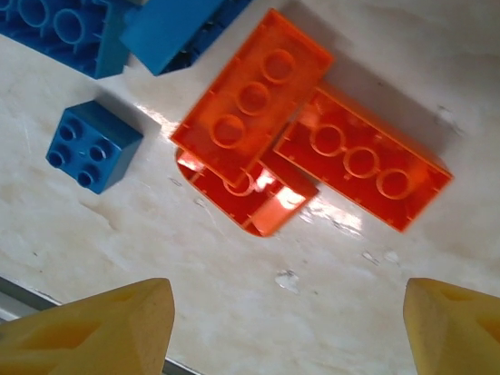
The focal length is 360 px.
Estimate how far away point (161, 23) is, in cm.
12.6
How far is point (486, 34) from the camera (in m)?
0.136
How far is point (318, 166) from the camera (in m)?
0.145
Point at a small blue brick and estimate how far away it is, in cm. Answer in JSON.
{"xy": [92, 146], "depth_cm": 16.0}
